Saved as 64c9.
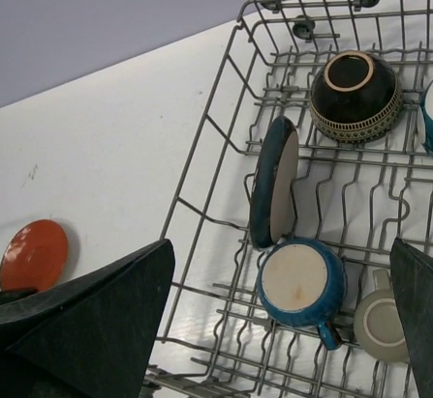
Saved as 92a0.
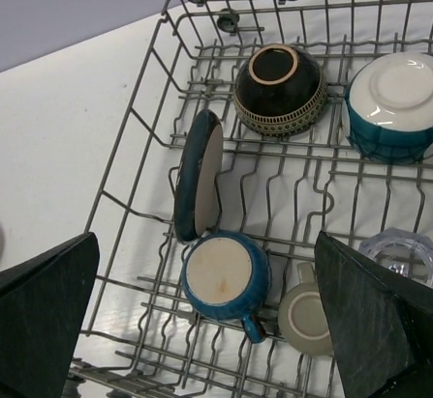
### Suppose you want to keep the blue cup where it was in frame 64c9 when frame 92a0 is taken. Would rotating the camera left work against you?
no

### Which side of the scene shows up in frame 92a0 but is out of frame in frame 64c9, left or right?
right

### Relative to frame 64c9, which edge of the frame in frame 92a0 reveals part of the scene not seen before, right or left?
right

